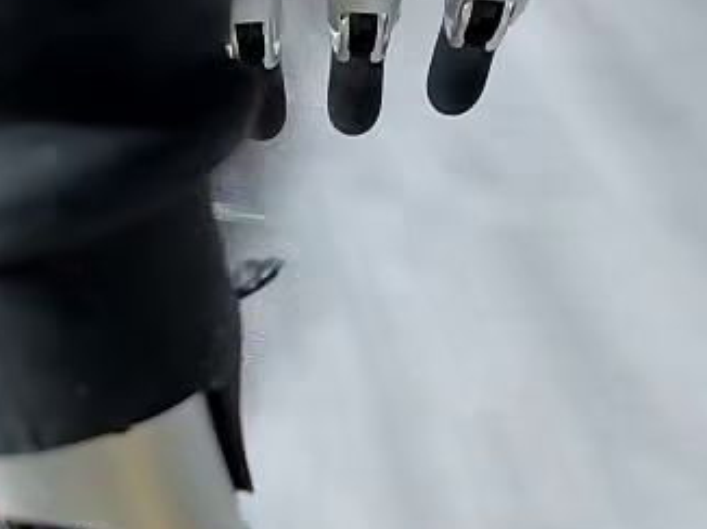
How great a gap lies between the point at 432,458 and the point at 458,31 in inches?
30.90

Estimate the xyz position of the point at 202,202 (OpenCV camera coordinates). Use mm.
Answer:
(-15, -6, 64)

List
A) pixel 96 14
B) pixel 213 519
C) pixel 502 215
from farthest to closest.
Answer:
pixel 502 215 → pixel 213 519 → pixel 96 14

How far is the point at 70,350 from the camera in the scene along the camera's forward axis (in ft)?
0.198

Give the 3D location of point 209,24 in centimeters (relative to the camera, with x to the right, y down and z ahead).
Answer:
(-1.3, -2.1, 5.5)

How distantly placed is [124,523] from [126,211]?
0.119ft

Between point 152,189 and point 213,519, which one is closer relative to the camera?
point 152,189

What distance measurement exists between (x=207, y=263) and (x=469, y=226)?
0.824m

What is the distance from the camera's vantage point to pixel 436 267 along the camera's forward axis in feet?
3.007

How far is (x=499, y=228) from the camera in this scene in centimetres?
83.2

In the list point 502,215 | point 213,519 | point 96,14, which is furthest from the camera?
point 502,215

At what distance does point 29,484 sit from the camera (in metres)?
0.067

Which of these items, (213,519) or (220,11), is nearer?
(220,11)

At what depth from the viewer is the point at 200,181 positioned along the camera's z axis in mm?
62

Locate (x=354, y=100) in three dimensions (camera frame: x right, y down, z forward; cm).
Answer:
(0.0, -4.7, 18.4)

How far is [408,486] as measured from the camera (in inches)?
35.48

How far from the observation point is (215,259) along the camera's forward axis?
0.069m

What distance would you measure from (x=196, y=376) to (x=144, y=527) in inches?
0.73

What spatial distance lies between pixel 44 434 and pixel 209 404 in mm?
17

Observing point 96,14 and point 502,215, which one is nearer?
point 96,14

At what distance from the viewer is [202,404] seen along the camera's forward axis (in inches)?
2.82

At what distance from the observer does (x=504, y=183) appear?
83.5cm
